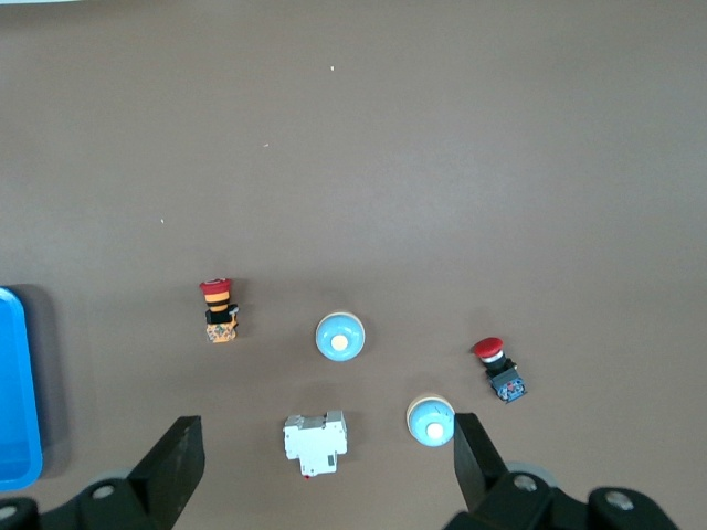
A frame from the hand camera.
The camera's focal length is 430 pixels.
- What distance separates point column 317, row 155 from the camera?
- about 54.7 centimeters
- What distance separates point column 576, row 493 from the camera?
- about 57.9 centimeters
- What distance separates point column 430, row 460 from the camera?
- about 57.7 centimeters
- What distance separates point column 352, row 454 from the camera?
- about 57.6 centimeters
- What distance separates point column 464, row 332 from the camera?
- about 56.4 centimeters
